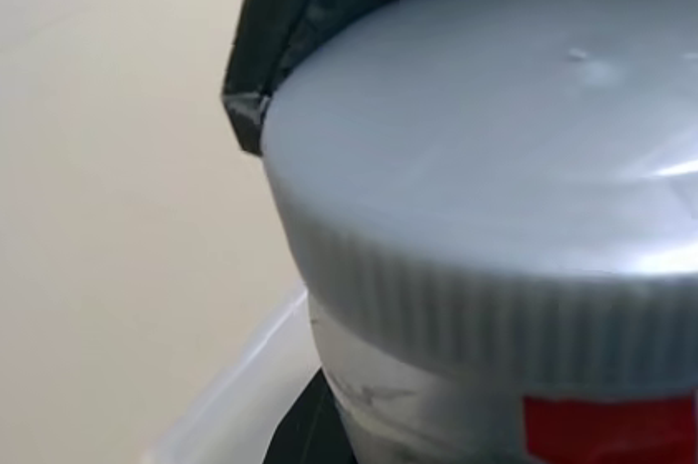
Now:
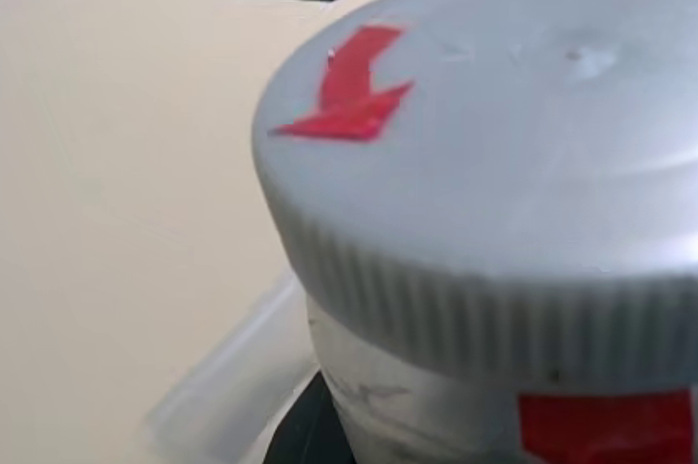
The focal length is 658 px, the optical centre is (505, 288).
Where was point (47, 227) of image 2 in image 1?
[66, 245]
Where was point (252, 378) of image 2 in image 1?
[265, 392]
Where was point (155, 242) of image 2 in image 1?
[171, 254]
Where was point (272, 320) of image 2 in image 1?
[286, 330]
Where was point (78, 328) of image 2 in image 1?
[95, 347]
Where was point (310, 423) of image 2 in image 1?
on the gripper
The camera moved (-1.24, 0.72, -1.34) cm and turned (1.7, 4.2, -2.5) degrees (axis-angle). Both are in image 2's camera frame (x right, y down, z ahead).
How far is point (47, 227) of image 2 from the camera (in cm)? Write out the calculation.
In image 1: (66, 245)
Lens distortion: small
Without the rotation = (66, 245) rotated by (-1.7, -4.2, 2.5) degrees = (-4, 242)
Shift in x = -4 - 47 = -51 px
Pixels from centre = -4 - 505 = -509 px
Depth = (focal length * move right - pixels from centre * move ahead) / shift = (658 * (-1.24) - (-509) * (-1.34)) / (-51) = (-815.92 - 682.06) / (-51) = -1497.98 / (-51) = 29.4 cm
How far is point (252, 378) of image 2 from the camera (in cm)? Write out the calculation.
In image 1: (265, 392)
Lens distortion: small
Without the rotation = (265, 392) rotated by (-1.7, -4.2, 2.5) degrees = (202, 404)
Shift in x = 202 - 252 = -50 px
Pixels from centre = 202 - 505 = -303 px
Depth = (focal length * move right - pixels from centre * move ahead) / shift = (658 * (-1.24) - (-303) * (-1.34)) / (-50) = (-815.92 - 406.02) / (-50) = -1221.94 / (-50) = 24.4 cm
